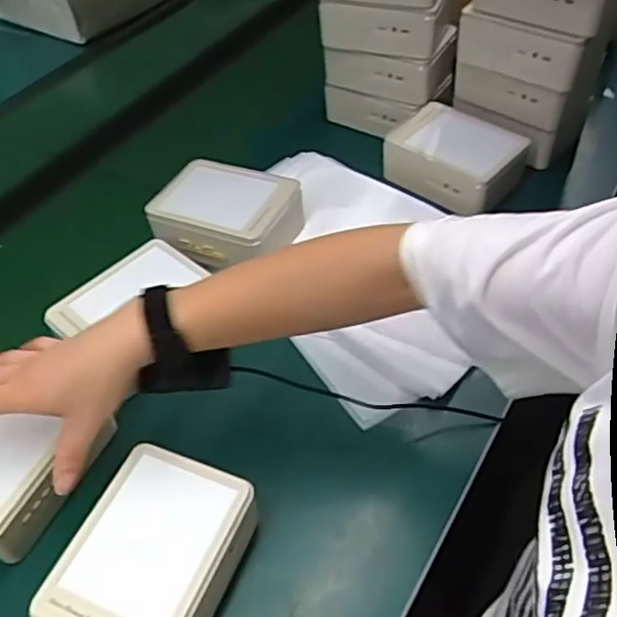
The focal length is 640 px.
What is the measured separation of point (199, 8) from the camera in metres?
1.098

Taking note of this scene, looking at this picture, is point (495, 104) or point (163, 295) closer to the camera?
point (163, 295)

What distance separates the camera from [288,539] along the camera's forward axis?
1.642 ft

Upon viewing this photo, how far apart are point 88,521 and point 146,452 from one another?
2.46 inches

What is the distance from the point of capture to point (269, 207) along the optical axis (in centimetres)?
65.4

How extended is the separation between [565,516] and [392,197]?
0.451 metres

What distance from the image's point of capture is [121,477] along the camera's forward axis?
483mm

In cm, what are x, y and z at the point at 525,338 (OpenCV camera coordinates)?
(12.5, 1.7, 37.2)

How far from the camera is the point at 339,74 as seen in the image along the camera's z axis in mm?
786

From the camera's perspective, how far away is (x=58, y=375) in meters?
0.454

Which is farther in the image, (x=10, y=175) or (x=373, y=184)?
(x=10, y=175)

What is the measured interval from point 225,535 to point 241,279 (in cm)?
18.0

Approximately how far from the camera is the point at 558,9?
0.615 meters

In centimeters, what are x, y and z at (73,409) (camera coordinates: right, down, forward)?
(-16.4, 7.0, 45.0)

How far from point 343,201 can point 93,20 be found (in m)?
0.630

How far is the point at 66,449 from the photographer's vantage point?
17.95 inches

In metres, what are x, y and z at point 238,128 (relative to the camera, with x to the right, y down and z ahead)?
(-0.100, -0.257, 0.918)

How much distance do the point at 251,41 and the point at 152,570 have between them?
2.629ft

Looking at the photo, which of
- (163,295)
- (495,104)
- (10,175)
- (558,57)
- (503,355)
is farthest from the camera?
(10,175)

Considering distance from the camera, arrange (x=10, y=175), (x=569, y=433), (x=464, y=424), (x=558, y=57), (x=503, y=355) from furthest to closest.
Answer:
(x=10, y=175) → (x=558, y=57) → (x=464, y=424) → (x=503, y=355) → (x=569, y=433)

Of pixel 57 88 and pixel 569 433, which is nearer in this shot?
pixel 569 433

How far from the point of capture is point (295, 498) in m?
0.525

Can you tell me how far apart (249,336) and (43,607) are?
22.3 cm
